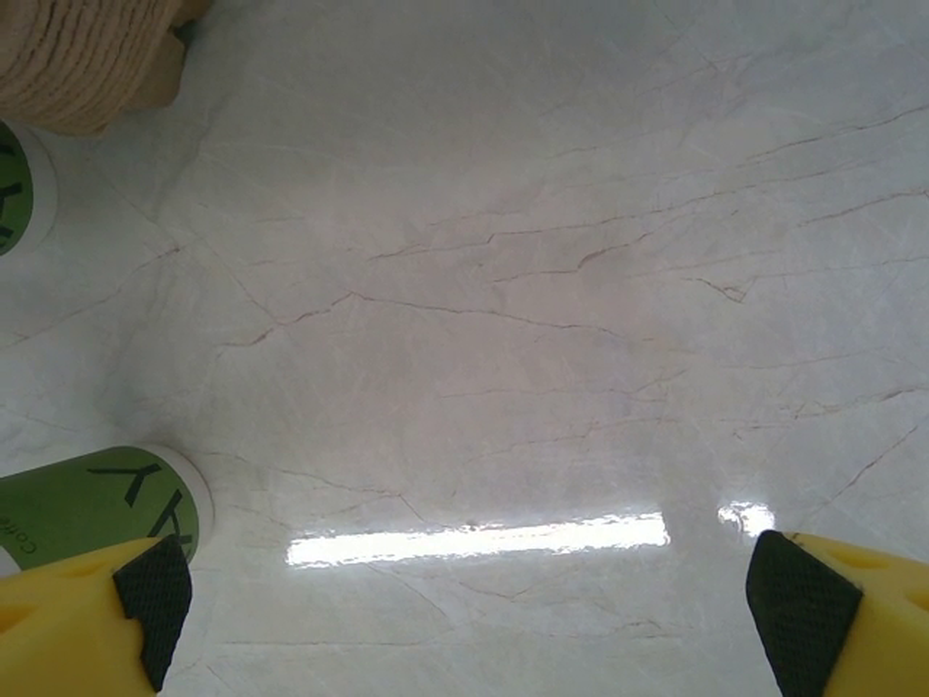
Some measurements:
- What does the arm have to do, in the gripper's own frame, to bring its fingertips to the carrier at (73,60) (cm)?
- Left 11.5 cm, then up 7.6 cm, then forward 11.8 cm
